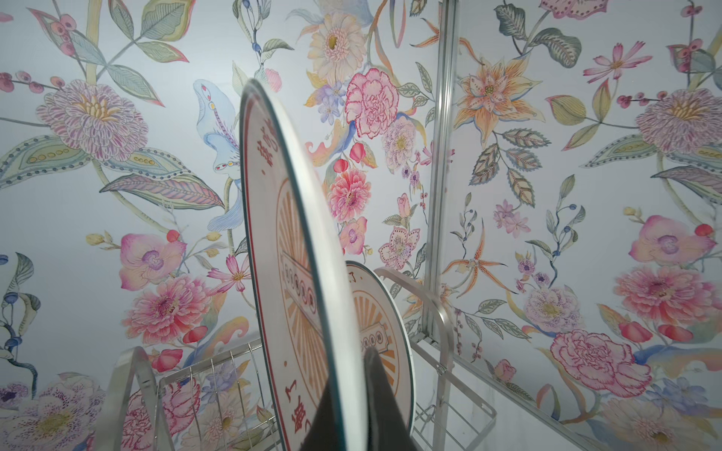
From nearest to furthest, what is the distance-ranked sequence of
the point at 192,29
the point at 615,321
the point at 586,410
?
1. the point at 192,29
2. the point at 615,321
3. the point at 586,410

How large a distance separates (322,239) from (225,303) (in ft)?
1.70

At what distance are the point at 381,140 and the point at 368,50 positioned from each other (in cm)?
18.9

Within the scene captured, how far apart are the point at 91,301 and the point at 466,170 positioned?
826mm

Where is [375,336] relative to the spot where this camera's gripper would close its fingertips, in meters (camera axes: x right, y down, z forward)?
(0.022, 0.076, 0.199)

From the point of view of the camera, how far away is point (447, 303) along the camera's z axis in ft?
2.79

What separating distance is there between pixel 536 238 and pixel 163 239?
0.78 meters

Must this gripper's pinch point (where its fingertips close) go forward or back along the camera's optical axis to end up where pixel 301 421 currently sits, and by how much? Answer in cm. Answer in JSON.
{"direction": "forward", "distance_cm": 6.4}

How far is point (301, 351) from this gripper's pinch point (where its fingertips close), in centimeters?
9.4

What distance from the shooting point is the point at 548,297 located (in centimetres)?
61.2

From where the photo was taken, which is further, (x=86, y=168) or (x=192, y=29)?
(x=192, y=29)

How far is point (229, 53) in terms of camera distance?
1.381 ft

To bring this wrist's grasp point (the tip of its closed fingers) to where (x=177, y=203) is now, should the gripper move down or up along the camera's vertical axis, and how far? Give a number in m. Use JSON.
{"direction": "up", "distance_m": 0.075}

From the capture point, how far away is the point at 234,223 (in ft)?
1.56

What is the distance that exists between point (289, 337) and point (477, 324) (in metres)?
0.75

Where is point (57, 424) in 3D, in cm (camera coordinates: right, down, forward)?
(-43.9, 28.3, 37.2)

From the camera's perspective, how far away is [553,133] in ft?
1.83

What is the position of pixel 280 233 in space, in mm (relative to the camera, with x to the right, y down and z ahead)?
(-53, 9, 175)

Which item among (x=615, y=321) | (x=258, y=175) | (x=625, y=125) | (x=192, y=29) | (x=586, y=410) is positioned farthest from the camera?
(x=586, y=410)

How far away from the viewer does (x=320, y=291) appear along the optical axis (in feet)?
0.20

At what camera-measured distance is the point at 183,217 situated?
42.3cm

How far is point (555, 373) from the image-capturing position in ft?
2.05

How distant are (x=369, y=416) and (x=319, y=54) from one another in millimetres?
579

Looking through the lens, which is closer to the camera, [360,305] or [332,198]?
[360,305]

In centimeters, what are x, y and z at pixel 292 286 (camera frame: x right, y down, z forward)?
(-4.4, 4.3, 17.4)

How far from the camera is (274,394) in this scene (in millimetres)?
188

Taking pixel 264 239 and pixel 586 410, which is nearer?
pixel 264 239
